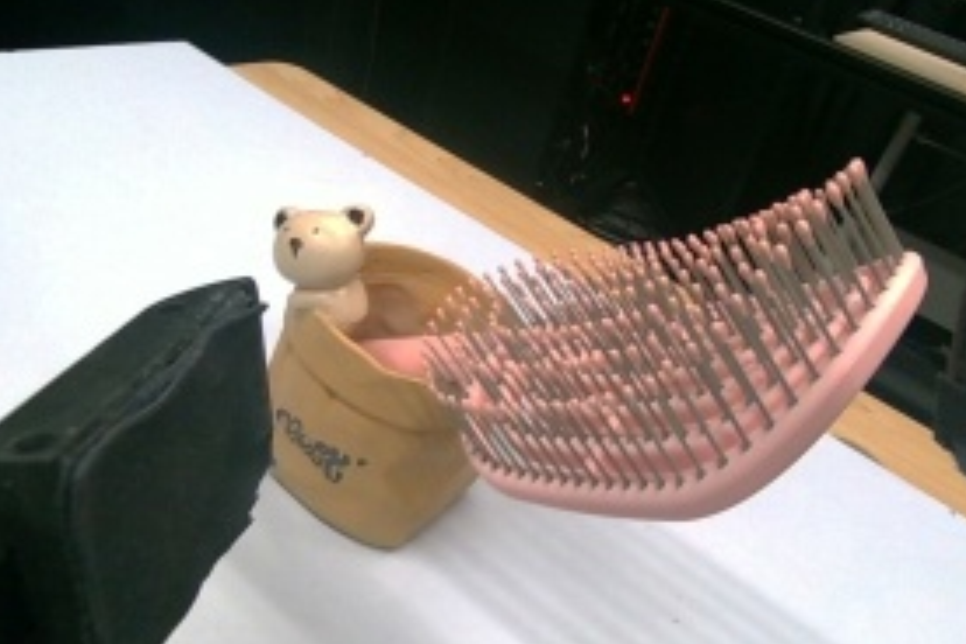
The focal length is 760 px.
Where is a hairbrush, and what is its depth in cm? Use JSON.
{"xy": [642, 369], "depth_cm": 13.7}
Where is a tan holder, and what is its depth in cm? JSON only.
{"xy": [376, 470], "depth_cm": 23.5}
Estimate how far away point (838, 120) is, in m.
1.559
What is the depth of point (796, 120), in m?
1.625
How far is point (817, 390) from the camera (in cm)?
11.5
